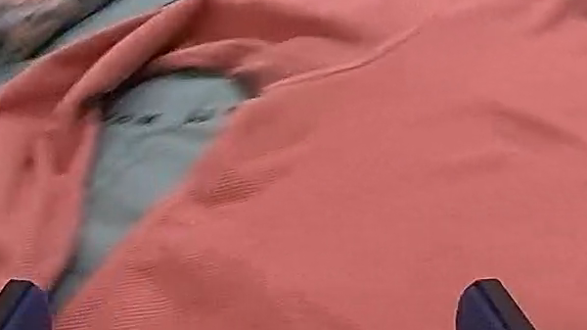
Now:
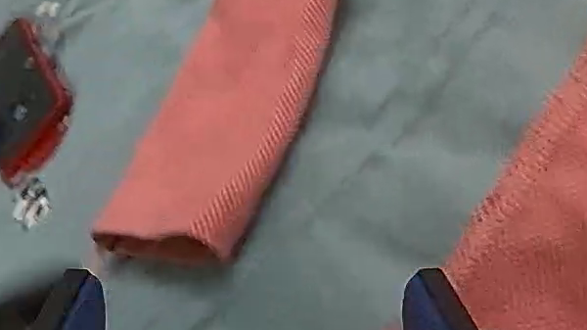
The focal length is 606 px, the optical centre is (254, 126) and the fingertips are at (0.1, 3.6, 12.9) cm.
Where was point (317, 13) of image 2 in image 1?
[33, 157]
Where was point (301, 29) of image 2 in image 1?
[22, 167]
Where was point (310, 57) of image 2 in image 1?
[27, 186]
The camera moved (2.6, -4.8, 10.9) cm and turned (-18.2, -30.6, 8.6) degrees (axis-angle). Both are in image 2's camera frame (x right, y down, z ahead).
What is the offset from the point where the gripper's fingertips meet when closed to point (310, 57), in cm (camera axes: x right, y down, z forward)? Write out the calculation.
Match in image 1: (27, 186)
Lens distortion: too large to triangulate
Depth ≈ 19.5 cm
Right of the camera = (x - centre x) × depth / focal length = (310 - 254) × 19.5 / 606 = 1.8 cm
Down from the camera = (y - centre y) × depth / focal length = (57 - 126) × 19.5 / 606 = -2.2 cm
Offset = (right, down, depth) - fingertips = (1.8, -2.2, 19.5) - (0.1, 3.6, 12.9) = (1.7, -5.8, 6.6) cm
Between the fingers? no
